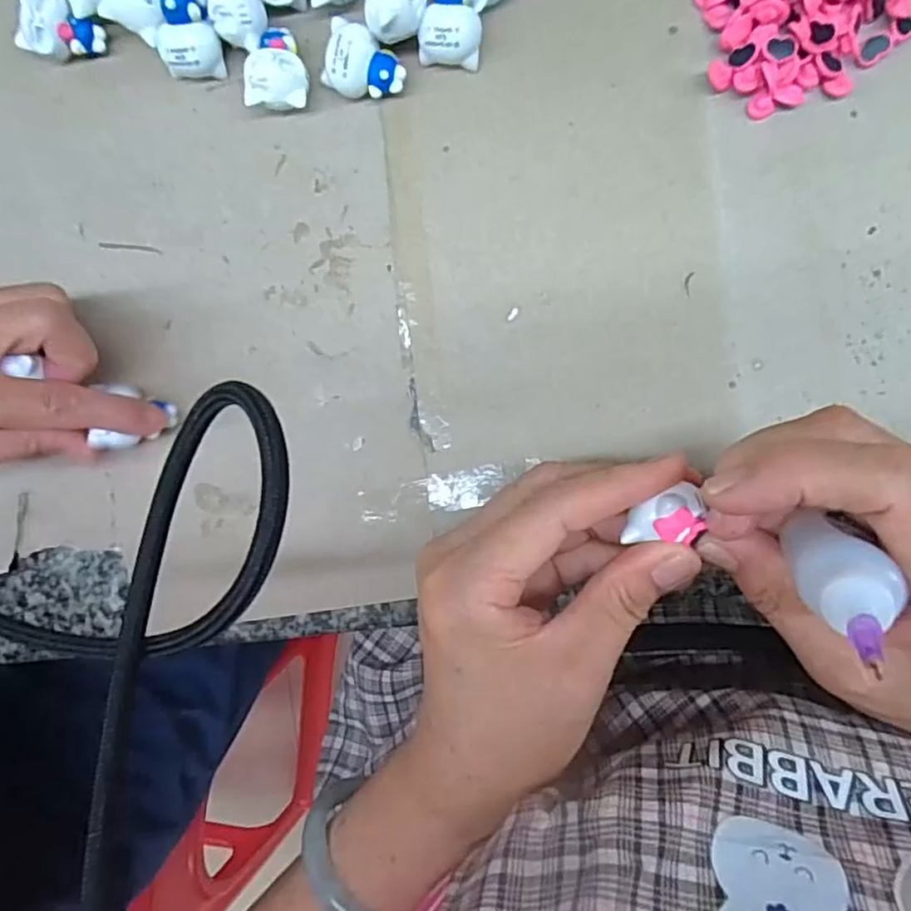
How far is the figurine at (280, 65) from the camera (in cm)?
26.8
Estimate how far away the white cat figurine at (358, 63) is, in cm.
26.1
